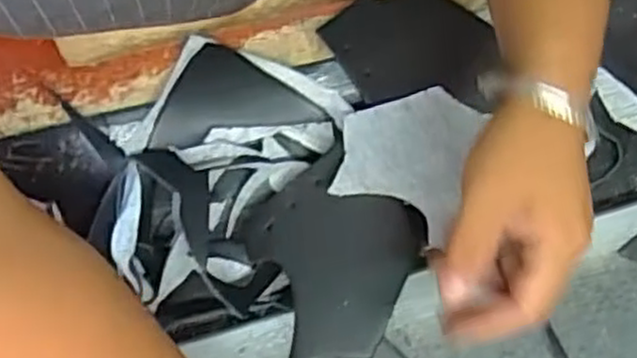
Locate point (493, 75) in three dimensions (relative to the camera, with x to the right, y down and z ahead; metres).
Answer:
(0.091, -0.054, 0.377)

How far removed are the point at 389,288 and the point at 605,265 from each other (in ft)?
0.47

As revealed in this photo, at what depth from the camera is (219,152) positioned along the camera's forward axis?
0.47 m

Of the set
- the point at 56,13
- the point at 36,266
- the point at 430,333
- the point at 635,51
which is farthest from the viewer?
the point at 635,51

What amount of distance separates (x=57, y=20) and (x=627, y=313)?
0.37 metres

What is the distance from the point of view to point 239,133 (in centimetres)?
46.6

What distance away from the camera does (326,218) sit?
45.3 cm

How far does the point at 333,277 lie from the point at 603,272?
17.3cm

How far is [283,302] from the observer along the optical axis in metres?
0.46

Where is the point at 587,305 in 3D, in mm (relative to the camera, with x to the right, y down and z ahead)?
(171, 81, 462)

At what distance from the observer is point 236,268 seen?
0.47 meters

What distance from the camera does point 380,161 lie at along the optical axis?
17.80 inches

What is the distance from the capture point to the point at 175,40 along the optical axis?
463 millimetres

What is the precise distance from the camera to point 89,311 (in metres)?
0.33

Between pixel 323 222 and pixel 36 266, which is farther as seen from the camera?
pixel 323 222

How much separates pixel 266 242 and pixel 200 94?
99 millimetres

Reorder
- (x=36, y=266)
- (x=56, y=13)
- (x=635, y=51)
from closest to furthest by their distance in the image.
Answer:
(x=56, y=13)
(x=36, y=266)
(x=635, y=51)

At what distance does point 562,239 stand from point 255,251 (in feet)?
0.64

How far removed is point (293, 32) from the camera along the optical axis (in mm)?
482

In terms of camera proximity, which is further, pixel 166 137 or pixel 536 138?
pixel 166 137

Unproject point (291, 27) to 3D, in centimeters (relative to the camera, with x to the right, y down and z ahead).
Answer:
(-1.7, -9.8, 48.1)

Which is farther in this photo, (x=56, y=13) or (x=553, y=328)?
(x=553, y=328)

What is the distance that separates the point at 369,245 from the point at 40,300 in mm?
194
